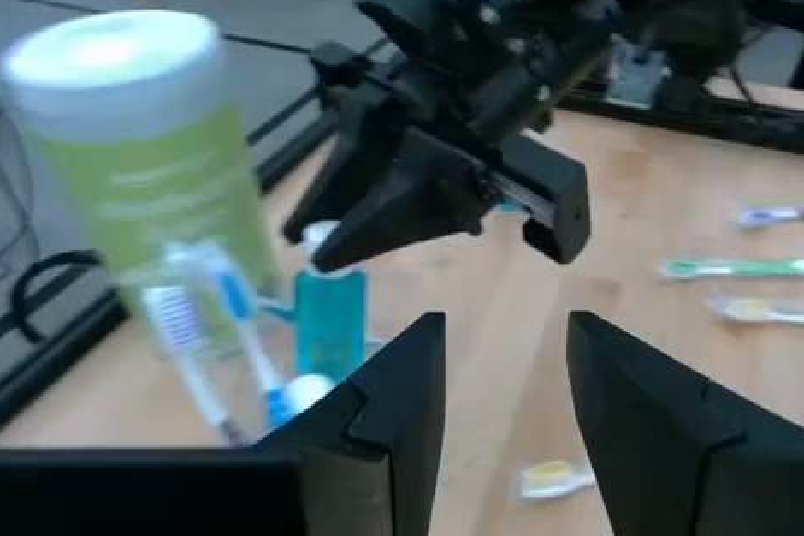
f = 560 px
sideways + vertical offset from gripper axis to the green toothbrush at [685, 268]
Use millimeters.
It's 186 mm to the right and 132 mm down in the gripper's frame.

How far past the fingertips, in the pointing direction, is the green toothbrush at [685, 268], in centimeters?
Approx. 33.5 cm.

